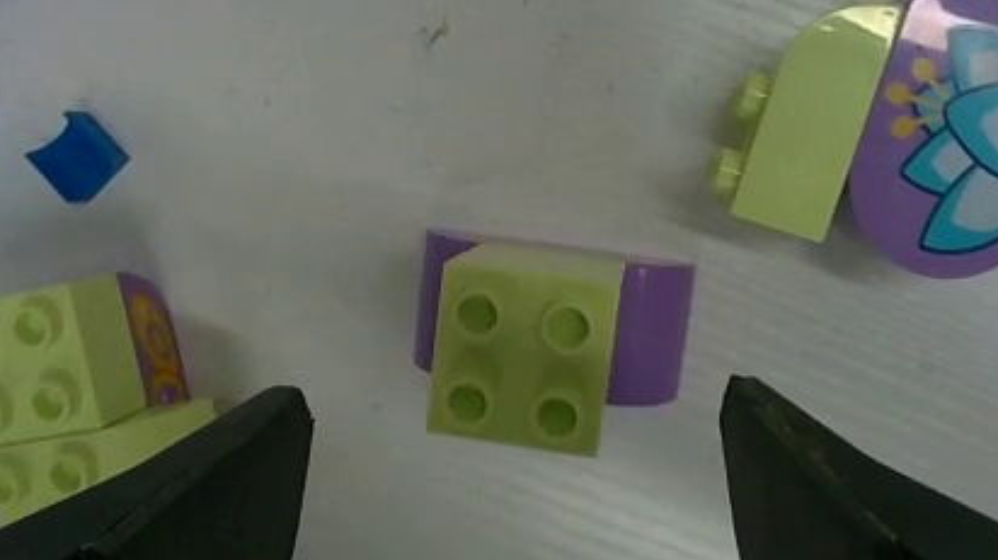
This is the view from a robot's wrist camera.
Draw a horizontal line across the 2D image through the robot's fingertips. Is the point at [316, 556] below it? Yes.
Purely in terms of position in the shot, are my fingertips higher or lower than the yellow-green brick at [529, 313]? The fingertips are lower in the shot.
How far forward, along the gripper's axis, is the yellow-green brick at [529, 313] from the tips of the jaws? 21mm along the approach axis.
